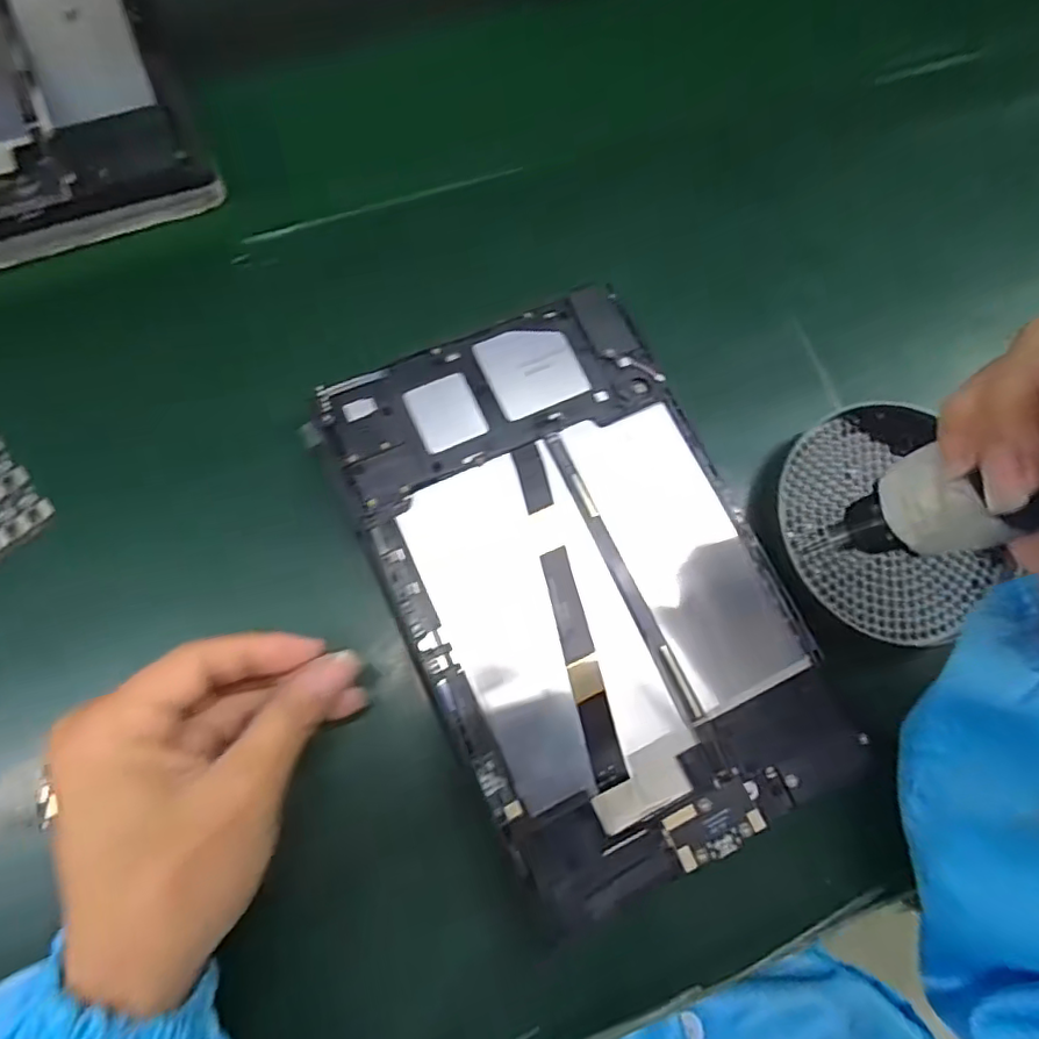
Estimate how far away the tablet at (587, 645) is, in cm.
27.5
